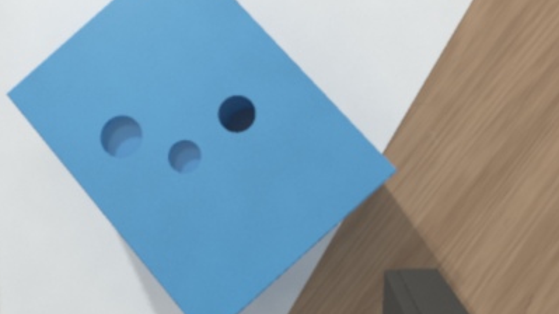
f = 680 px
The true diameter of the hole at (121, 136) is 0.5 inches.
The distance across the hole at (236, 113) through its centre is 0.5 inches.
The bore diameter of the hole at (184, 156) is 0.4 inches.
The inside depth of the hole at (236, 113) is 0.9 inches.
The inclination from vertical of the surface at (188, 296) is 90°.
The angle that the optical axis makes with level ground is 83°.
